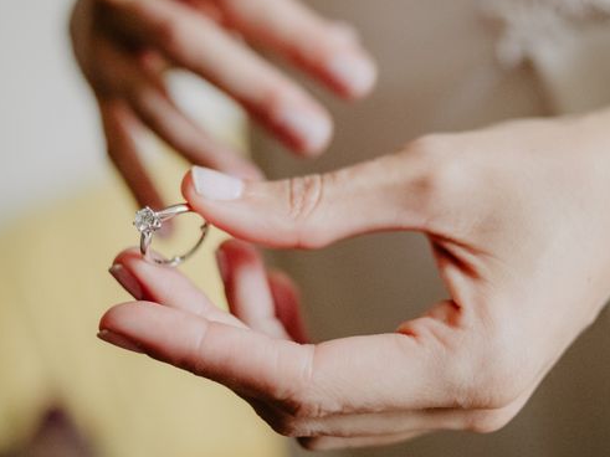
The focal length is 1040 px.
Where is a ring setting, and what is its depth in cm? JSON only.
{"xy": [155, 222], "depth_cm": 27.6}
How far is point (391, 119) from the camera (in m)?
0.403
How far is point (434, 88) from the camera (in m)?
0.390
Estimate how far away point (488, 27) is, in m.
0.379
